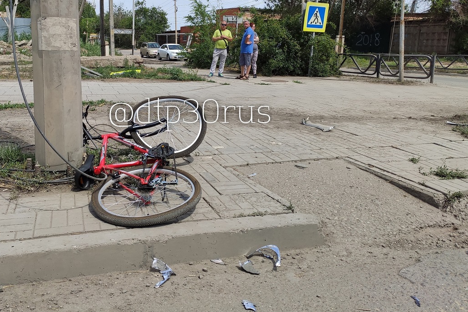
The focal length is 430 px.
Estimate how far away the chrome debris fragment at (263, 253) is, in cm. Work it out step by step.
Opposite edges: (246, 254), (280, 265)
Real span ≈ 27.0 cm
Span in pixels = √((280 - 246)² + (265 - 254)²) = 36 px
Depth = focal length · real span / span in pixels = 430 · 27.0 / 36 = 322.5 cm
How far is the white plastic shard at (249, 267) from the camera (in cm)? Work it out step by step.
Opposite edges: (247, 259), (258, 274)
Real span ≈ 13.4 cm
Span in pixels = √((258 - 247)² + (274 - 259)²) = 19 px
Depth = focal length · real span / span in pixels = 430 · 13.4 / 19 = 303.3 cm
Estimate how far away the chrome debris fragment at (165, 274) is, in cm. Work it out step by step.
Opposite edges: (153, 258), (169, 278)
Real span ≈ 17.6 cm
Span in pixels = √((169 - 153)² + (278 - 258)²) = 26 px
Depth = focal length · real span / span in pixels = 430 · 17.6 / 26 = 291.1 cm
